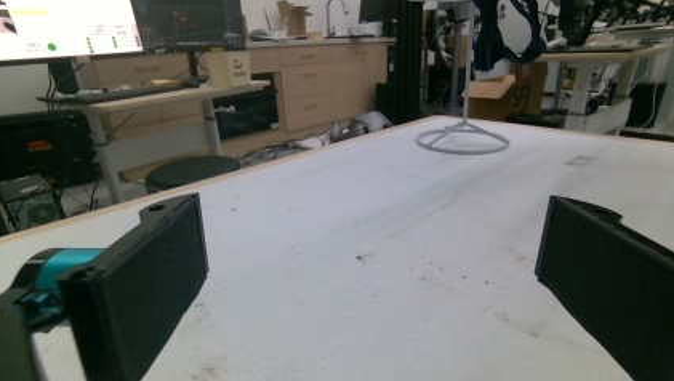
Judging from the image, how far is the spot at (151,333) from the spot at (248,164), in cm? Answer in a sentence.
The segment joining the spot at (151,333) and the spot at (248,164) has a length of 259 cm.
What's the depth to the spot at (652,130), in cm? Answer in a sentence.
The range from the camera to the spot at (652,130) is 248 cm.
Which is further off, the spot at (84,26) or the spot at (151,333)? Answer in a sentence.
Depth comparison of the spot at (84,26) and the spot at (151,333): the farther is the spot at (84,26).
How far is the spot at (248,164) from me, looking through this camera, in cm? Answer in a sentence.
The camera's distance to the spot at (248,164) comes out to 256 cm.
the spot at (412,112) further than 98 cm from cam
yes
Estimate the true distance between the spot at (84,26) and the spot at (652,130). Report lengths in cm. Answer in a sentence.
The distance separating the spot at (84,26) and the spot at (652,130) is roughly 347 cm.
I need the actual distance from the spot at (353,232) to the spot at (412,112), not the on-screen one. Report lengths in cm. Answer in a sentence.
The distance from the spot at (353,232) to the spot at (412,112) is 180 cm.
